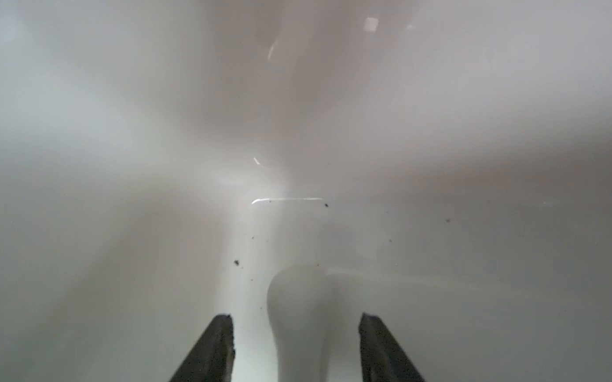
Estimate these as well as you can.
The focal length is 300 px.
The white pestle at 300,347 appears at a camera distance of 5.0 inches.
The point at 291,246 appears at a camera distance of 5.3 inches.
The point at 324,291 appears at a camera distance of 5.0 inches.
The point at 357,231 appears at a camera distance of 4.9 inches.
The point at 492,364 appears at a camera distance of 4.1 inches.
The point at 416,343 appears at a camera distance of 4.4 inches.
